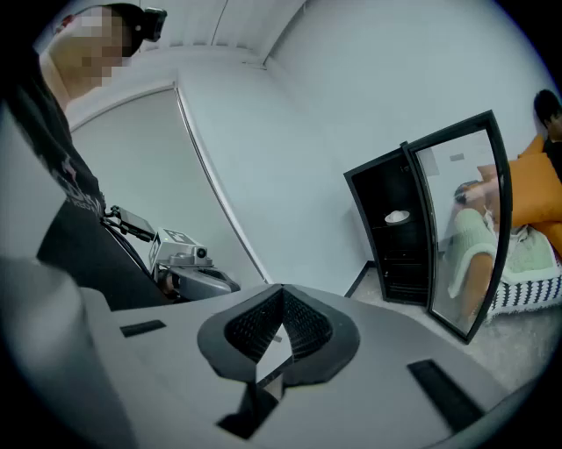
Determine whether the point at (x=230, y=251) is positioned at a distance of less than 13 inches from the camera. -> no
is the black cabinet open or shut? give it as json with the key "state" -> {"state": "open"}
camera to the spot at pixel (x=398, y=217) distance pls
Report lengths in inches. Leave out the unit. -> 24.7
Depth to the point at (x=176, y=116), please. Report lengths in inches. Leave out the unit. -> 26.4
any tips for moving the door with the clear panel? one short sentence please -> hold it by the black frame and swing it slowly so the panel doesn't get knocked.
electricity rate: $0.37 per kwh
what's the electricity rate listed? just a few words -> $0.37 per kwh
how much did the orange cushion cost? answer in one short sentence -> i can't tell what it cost from a photo.
